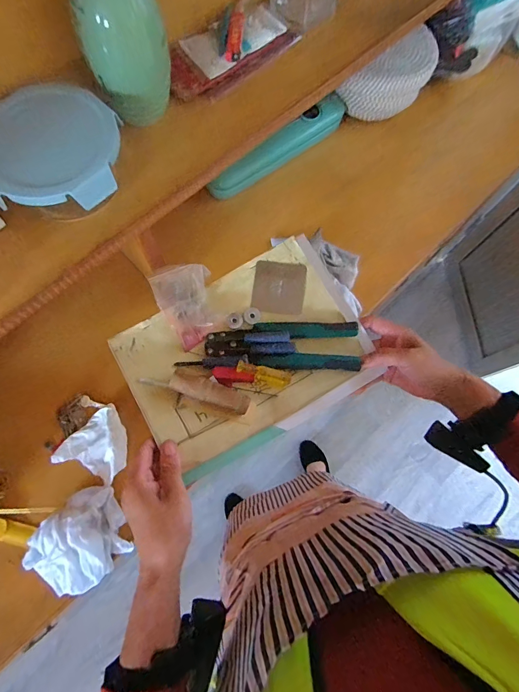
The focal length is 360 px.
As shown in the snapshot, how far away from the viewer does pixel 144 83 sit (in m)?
0.419

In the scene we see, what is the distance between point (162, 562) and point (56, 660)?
1.295 meters

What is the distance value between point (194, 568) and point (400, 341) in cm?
114.5

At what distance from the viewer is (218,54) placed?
49.0 centimetres

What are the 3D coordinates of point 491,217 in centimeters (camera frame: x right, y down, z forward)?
(81.7, -45.3, 126.8)

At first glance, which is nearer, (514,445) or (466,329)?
(514,445)

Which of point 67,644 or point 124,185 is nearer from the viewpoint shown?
point 124,185

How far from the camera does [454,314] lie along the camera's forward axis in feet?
4.582

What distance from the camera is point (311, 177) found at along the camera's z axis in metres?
0.760

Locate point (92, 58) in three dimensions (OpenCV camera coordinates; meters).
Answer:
(-0.177, -0.306, 0.383)

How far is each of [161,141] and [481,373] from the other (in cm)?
138.0

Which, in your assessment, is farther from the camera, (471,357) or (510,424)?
(471,357)

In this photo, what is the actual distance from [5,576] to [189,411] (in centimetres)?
39.7

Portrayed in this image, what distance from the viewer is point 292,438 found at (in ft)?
4.344

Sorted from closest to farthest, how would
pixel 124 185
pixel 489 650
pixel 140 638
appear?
pixel 489 650
pixel 140 638
pixel 124 185

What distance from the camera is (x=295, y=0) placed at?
0.505 meters

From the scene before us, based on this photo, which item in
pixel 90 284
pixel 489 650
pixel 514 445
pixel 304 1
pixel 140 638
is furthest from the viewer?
pixel 90 284

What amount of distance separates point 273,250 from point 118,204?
7.77 inches

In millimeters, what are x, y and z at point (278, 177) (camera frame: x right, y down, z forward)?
(37, -338, 722)

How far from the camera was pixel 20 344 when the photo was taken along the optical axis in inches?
24.32

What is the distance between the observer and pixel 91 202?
15.14 inches

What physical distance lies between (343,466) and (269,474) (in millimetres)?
273

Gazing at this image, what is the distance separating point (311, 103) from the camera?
0.513 metres
